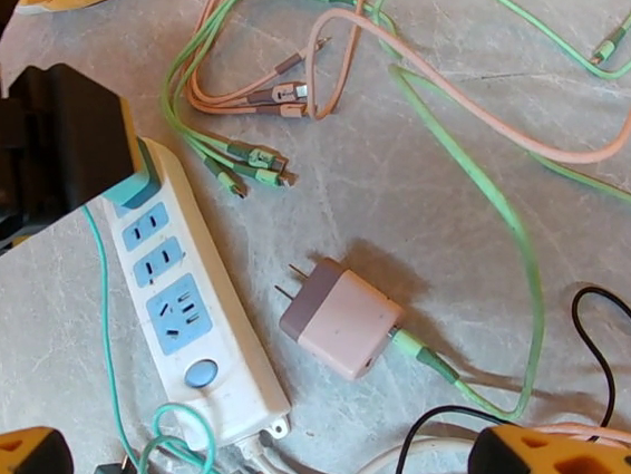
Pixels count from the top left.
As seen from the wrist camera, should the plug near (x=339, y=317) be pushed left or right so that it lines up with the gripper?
left
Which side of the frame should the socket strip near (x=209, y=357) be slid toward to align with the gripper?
right
